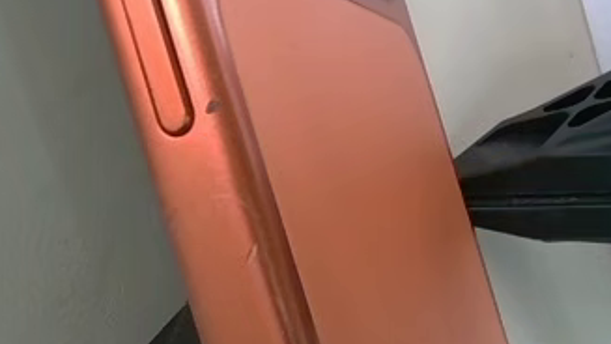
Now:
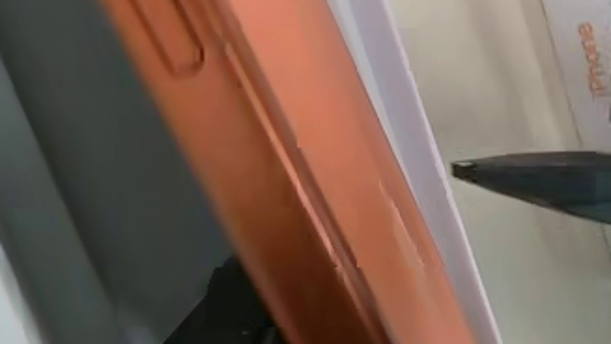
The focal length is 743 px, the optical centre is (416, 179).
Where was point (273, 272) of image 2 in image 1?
moved
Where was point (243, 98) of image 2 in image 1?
moved
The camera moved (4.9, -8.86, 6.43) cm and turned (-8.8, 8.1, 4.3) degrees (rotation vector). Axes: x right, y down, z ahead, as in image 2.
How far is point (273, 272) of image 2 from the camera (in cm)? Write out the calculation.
Same point in image 1: it moved, so can't triangulate
Depth ≈ 6.3 cm
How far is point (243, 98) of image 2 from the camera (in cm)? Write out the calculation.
Same point in image 1: it moved, so can't triangulate
Depth ≈ 6.0 cm
